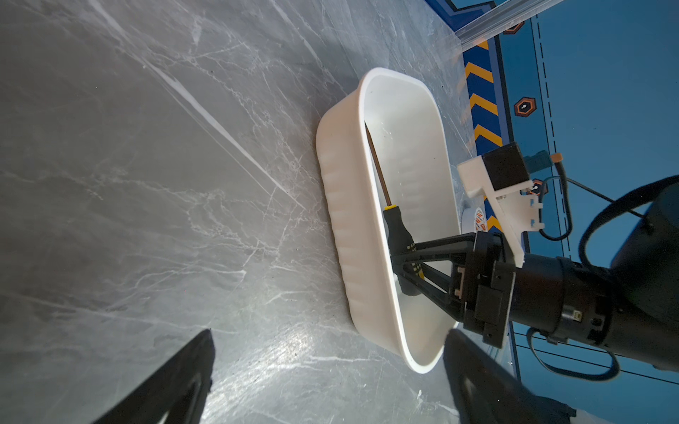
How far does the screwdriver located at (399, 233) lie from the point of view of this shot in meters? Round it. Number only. 0.26
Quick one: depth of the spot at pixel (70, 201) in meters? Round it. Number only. 0.11
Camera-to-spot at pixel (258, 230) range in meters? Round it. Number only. 0.18
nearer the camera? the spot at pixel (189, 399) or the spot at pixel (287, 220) spot at pixel (189, 399)
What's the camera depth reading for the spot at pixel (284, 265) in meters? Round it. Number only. 0.19
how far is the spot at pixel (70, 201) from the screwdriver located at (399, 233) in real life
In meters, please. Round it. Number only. 0.25
